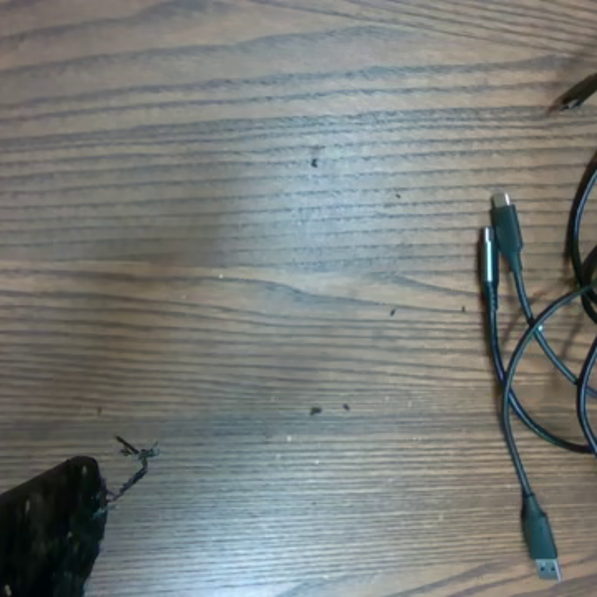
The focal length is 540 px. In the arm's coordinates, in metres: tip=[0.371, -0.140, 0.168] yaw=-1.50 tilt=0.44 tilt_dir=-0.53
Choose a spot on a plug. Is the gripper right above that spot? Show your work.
Plug: pixel (539, 538)
Where the gripper would land: (278, 335)
Error right in the picture ≈ 0.146 m
Error up in the picture ≈ -0.122 m
Picture right, in the arm's axes = (cos(yaw), sin(yaw)) = (cos(-1.50), sin(-1.50)) = (0.071, -0.997)
Picture up, in the arm's axes = (-sin(yaw), cos(yaw)) = (0.997, 0.071)
Move = error right × picture right + error up × picture up = 0.146 × (0.071, -0.997) + (-0.122) × (0.997, 0.071) = (-0.111, -0.154) m
New position = tip + move = (0.371, -0.140) + (-0.111, -0.154) = (0.260, -0.294) m
Length of the move = √((-0.111)² + (-0.154)²) = 0.190 m
Lined up (within 0.02 m)? 0.190 ≥ 0.02, so no
